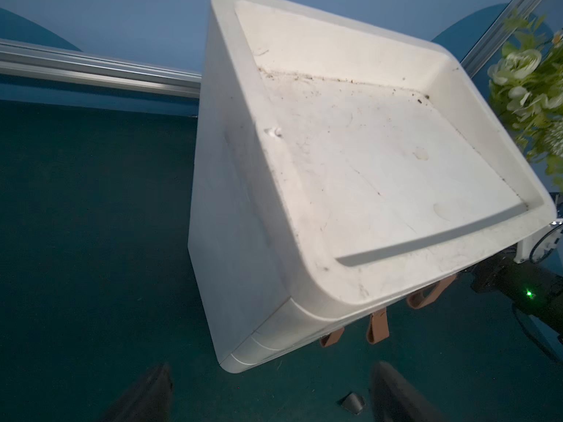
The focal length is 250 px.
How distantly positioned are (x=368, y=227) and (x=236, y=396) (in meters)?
0.244

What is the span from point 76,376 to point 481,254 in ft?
1.174

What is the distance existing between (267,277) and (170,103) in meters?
0.452

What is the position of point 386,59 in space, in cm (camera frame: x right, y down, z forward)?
(9.4, -12.7, 23.4)

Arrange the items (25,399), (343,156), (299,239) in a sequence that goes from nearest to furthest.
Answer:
1. (299,239)
2. (343,156)
3. (25,399)

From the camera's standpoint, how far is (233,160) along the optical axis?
146 millimetres

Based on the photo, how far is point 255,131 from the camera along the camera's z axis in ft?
0.392

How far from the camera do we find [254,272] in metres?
0.143

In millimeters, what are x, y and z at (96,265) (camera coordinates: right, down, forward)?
(-227, 63, 288)

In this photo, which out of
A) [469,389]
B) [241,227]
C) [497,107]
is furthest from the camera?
[497,107]

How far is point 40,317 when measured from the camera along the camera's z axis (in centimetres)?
24.3

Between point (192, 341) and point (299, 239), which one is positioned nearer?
point (299, 239)

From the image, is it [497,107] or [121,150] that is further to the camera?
[497,107]

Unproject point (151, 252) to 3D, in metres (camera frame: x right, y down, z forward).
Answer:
(-0.174, 0.052, 0.318)

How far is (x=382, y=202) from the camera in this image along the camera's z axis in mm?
165

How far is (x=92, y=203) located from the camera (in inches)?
12.84

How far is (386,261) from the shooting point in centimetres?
12.1

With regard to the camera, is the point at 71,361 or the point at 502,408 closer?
the point at 71,361

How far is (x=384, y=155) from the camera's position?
0.195 metres

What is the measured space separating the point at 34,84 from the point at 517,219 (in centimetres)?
60.7

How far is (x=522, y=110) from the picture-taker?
0.400m

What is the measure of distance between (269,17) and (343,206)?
0.424 ft

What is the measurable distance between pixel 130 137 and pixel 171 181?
10.5 centimetres
